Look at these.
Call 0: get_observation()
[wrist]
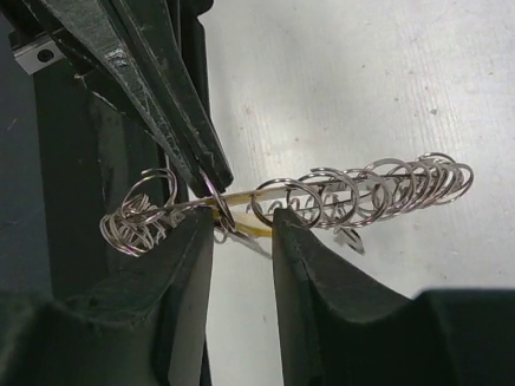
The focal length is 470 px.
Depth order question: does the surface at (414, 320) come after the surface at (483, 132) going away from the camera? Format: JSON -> {"answer": false}
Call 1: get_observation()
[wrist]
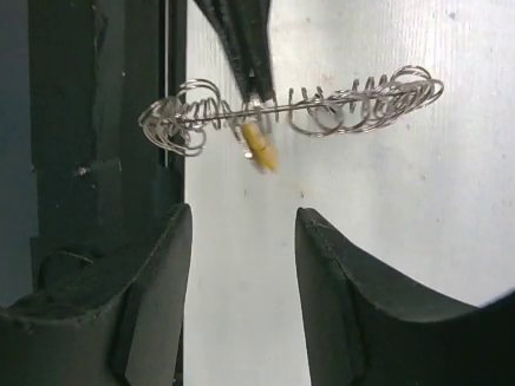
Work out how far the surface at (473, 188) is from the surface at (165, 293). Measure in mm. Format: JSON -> {"answer_mm": 338}
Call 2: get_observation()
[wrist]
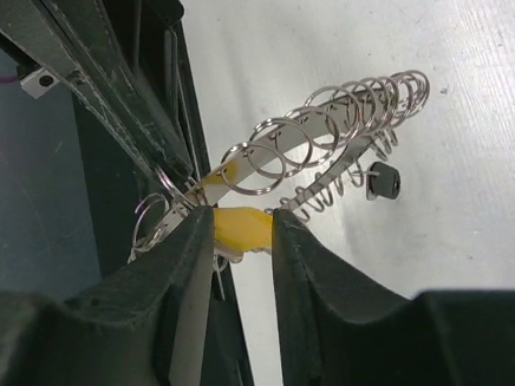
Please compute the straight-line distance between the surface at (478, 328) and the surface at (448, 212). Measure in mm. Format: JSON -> {"answer_mm": 362}
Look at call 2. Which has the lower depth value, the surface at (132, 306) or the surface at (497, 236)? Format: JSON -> {"answer": "surface at (132, 306)"}
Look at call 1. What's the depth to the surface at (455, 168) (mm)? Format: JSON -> {"answer_mm": 380}
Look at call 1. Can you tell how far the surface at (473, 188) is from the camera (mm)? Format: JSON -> {"answer_mm": 380}
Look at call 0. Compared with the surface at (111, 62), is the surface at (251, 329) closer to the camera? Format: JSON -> {"answer": false}
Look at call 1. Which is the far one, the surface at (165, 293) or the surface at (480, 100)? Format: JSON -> {"answer": "surface at (480, 100)"}
